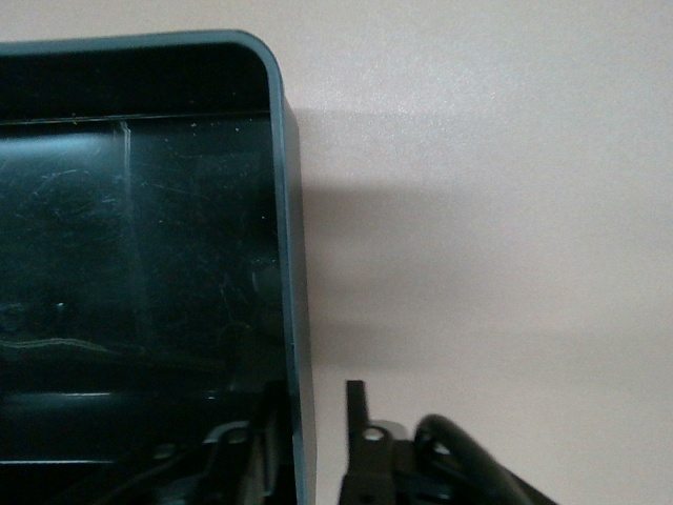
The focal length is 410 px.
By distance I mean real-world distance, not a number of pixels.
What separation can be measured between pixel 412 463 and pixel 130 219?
19.9 centimetres

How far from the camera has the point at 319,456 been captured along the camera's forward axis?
262 mm

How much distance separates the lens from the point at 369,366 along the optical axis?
245mm

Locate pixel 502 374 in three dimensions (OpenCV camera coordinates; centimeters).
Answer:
(9.8, 7.2, 24.2)

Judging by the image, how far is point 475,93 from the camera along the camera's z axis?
8.19 inches

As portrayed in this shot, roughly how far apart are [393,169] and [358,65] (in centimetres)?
5.6

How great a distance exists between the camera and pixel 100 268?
0.233 m

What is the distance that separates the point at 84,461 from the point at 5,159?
190 mm

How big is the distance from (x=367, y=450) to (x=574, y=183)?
0.601ft

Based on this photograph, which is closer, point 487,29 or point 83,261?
point 487,29

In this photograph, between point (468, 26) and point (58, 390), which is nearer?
point (468, 26)

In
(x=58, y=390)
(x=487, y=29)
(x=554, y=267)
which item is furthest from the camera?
(x=58, y=390)

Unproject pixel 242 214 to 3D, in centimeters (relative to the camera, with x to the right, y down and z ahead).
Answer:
(-5.4, -2.2, 22.8)

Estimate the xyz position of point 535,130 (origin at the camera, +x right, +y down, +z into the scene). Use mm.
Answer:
(103, -64, 211)

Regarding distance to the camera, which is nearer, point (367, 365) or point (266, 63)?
point (266, 63)

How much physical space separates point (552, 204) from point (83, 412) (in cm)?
30.4

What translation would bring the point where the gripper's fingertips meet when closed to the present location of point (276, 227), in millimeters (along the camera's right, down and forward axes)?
(-25, -75, 65)

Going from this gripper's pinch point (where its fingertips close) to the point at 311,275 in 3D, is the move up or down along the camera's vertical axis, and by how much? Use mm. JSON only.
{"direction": "up", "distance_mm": 48}

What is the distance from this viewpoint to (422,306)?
23.5 cm

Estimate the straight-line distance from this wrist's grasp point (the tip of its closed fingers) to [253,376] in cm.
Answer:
8.9

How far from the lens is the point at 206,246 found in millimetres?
231

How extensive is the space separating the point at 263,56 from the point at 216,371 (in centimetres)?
18.5

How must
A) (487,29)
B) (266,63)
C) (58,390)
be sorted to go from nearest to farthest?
(266,63) < (487,29) < (58,390)

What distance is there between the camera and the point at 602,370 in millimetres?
239

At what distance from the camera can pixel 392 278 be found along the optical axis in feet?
0.761

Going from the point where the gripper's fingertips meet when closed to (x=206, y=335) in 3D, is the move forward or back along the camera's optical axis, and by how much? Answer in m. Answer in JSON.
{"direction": "forward", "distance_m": 0.074}

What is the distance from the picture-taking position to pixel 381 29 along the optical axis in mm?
203
